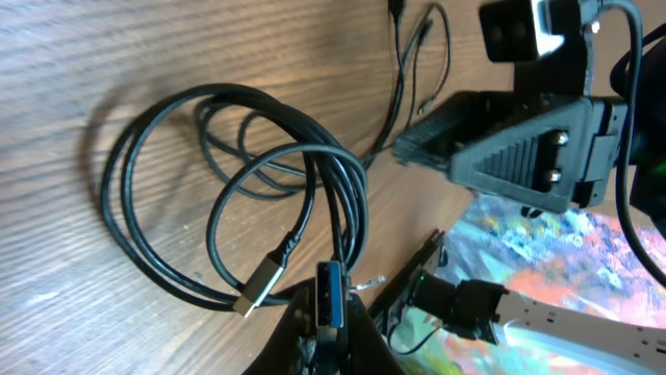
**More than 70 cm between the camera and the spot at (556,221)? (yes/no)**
yes

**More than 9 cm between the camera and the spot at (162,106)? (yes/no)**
yes

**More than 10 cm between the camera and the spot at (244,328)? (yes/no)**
yes

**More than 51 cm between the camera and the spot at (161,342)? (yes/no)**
no

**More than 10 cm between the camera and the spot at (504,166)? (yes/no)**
yes

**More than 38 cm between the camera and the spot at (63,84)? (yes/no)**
no

